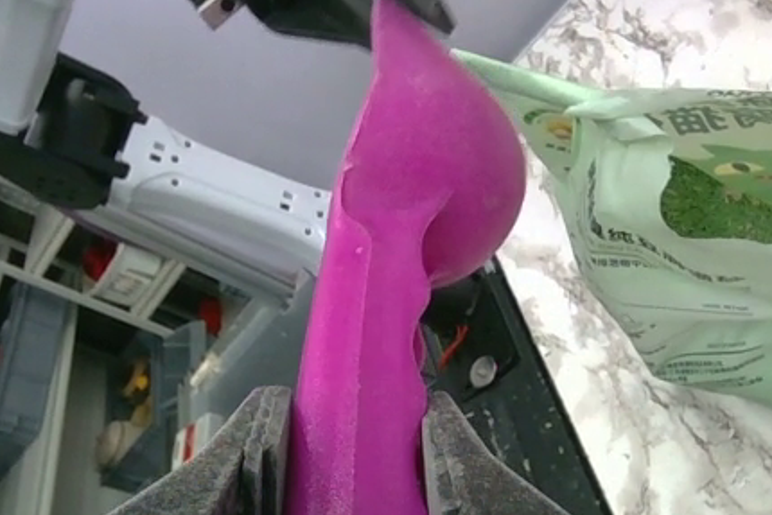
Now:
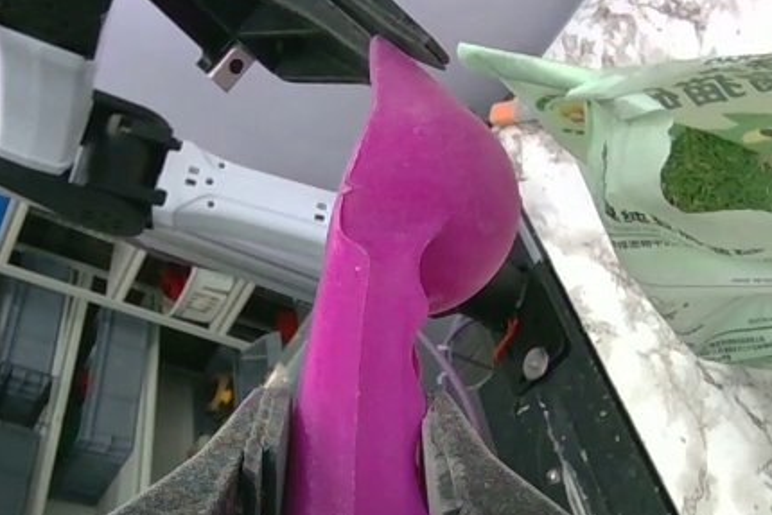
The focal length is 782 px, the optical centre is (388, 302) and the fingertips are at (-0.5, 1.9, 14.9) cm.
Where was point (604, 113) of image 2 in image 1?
[598, 133]
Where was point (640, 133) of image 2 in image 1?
[637, 156]
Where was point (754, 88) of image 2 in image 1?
[737, 123]
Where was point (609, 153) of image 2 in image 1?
[599, 172]
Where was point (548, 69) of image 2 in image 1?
[544, 83]
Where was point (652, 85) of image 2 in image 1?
[650, 110]
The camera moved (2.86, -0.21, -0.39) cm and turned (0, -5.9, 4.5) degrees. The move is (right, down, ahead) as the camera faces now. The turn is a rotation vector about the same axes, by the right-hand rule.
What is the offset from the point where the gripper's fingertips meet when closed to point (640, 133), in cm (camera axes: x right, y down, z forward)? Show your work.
In image 1: (637, 156)
Lens distortion: small
Without the rotation = (637, 156) rotated by (0, 5.9, -4.5) degrees = (716, 127)
Shift in x = 716 - 640 = 76 px
Pixels from centre = 716 - 388 = 328 px
Depth = (focal length · move right - pixels from centre · move ahead) / shift = (782 · 2.86 - 328 · (-0.39)) / 76 = (2236.52 - (-127.92)) / 76 = 2364.44 / 76 = 31.1 cm
Right of the camera = (x - centre x) · depth / focal length = (640 - 388) · 31.1 / 782 = 10.0 cm
Down from the camera = (y - centre y) · depth / focal length = (133 - 302) · 31.1 / 782 = -6.7 cm
Offset = (right, down, depth) - fingertips = (10.0, -6.7, 31.1) - (-0.5, 1.9, 14.9) = (10.5, -8.6, 16.2) cm
Between the fingers? no
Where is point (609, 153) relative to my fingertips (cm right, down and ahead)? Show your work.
In image 1: (599, 172)
Lens distortion: small
Without the rotation = (599, 172) rotated by (0, 5.9, -4.5) degrees = (677, 148)
Shift in x = 677 - 609 = 68 px
Pixels from centre = 677 - 388 = 289 px
Depth = (focal length · move right - pixels from centre · move ahead) / shift = (782 · 2.86 - 289 · (-0.39)) / 68 = (2236.52 - (-112.71)) / 68 = 2349.23 / 68 = 34.5 cm
Right of the camera = (x - centre x) · depth / focal length = (609 - 388) · 34.5 / 782 = 9.8 cm
Down from the camera = (y - centre y) · depth / focal length = (153 - 302) · 34.5 / 782 = -6.6 cm
Offset = (right, down, depth) - fingertips = (9.8, -6.6, 34.5) - (-0.5, 1.9, 14.9) = (10.3, -8.5, 19.6) cm
Between the fingers? no
